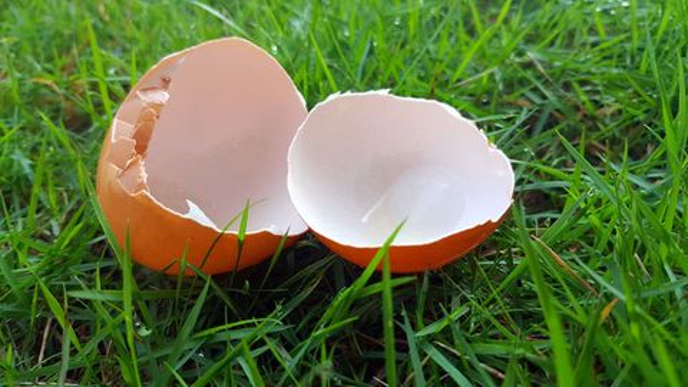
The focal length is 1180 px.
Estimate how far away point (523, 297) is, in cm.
20.6
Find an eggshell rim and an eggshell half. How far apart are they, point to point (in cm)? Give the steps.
Eggshell rim: pixel (399, 98), depth: about 22.5 cm
Eggshell half: pixel (202, 159), depth: about 23.3 cm
Gap in the image plane: about 4.0 cm
Depth gap = 23.3 - 22.5 = 0.8 cm
Straight-line distance = sqrt(gap in the image plane^2 + depth gap^2) = sqrt(4.0^2 + 0.8^2) = 4.1 cm
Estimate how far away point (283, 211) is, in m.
0.225
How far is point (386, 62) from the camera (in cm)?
25.4
